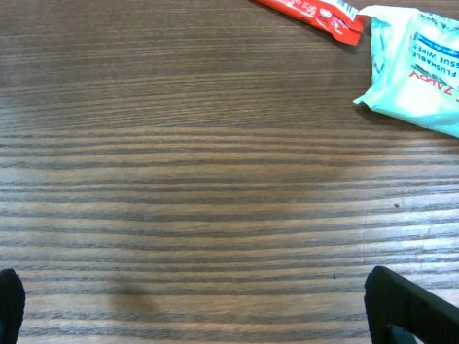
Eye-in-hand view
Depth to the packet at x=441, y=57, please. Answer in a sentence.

It's about 0.186 m away.

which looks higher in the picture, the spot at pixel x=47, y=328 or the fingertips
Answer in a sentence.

In the picture, the fingertips appear higher than the spot at pixel x=47, y=328.

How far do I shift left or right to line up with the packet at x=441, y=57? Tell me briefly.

0.143 m right, approximately.

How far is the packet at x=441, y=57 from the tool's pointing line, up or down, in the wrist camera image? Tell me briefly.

About 0.053 m up.

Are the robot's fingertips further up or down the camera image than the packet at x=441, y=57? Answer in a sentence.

The robot's fingertips are further down in the camera image.

